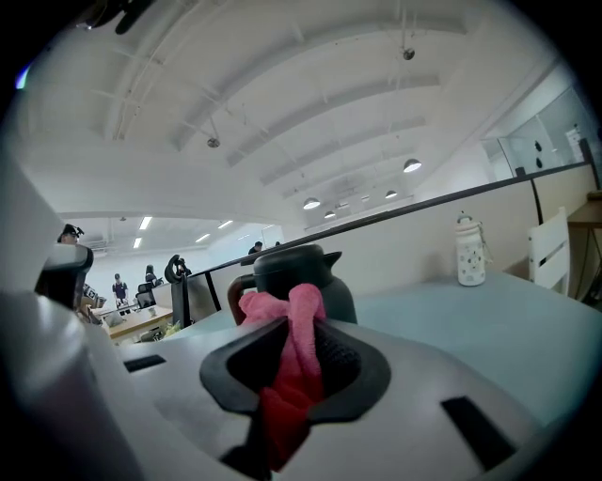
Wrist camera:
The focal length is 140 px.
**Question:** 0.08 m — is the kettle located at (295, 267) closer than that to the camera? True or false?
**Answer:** False.

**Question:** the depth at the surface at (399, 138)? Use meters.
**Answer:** 3.25

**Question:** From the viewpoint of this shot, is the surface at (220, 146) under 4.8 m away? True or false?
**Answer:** True.

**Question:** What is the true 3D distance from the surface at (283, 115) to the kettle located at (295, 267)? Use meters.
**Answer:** 3.55

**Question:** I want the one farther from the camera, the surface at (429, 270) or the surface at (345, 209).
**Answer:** surface at (345, 209)

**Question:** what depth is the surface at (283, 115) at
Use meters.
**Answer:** 2.34

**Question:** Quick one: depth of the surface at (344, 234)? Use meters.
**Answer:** 0.47

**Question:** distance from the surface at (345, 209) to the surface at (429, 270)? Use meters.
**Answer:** 6.42

